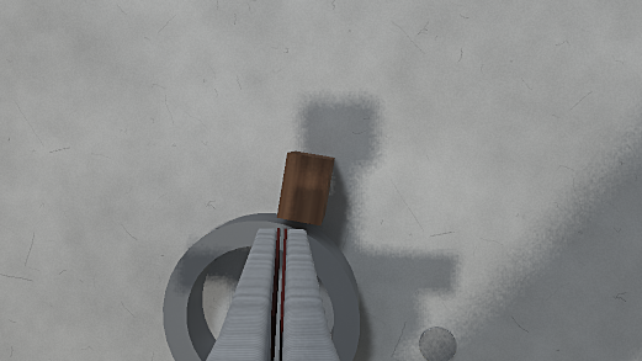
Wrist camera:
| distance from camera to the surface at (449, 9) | 228 mm |
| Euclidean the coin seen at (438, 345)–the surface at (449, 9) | 175 mm |
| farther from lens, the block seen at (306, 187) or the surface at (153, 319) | the surface at (153, 319) |
